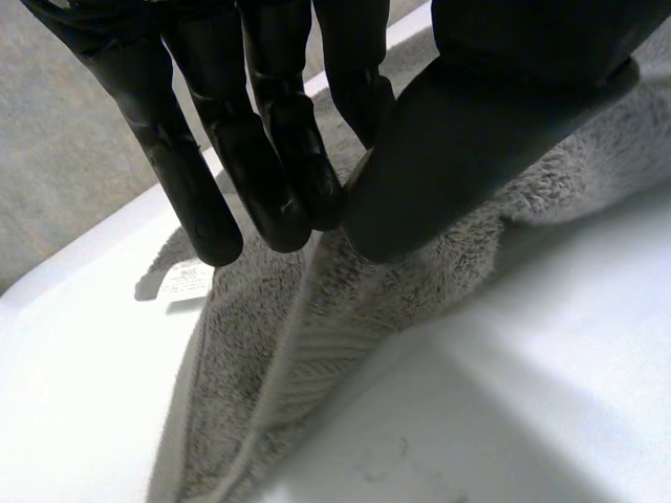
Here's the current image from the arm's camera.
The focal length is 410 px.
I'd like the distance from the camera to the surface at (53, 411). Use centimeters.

25.3 cm

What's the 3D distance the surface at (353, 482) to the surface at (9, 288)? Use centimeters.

61.4 cm

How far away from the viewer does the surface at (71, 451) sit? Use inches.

8.5 in

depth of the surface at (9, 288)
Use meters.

0.550 m

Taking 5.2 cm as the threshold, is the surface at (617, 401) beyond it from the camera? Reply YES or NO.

YES

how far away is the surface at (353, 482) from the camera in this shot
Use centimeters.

13.0 cm

